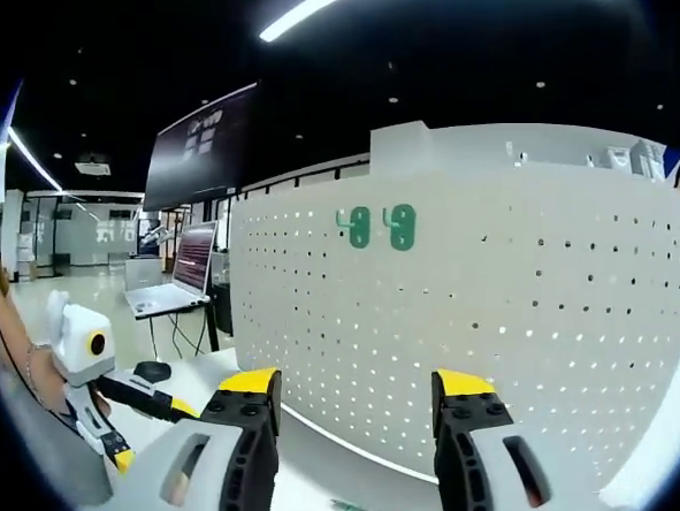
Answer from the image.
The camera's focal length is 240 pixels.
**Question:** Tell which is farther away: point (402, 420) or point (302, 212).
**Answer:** It's point (302, 212).

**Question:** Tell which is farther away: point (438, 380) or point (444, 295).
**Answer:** It's point (444, 295).

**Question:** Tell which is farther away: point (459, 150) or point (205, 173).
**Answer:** It's point (459, 150).

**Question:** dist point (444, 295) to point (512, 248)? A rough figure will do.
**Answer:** approx 75 millimeters

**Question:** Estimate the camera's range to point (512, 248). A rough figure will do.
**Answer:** Approximately 165 millimeters.

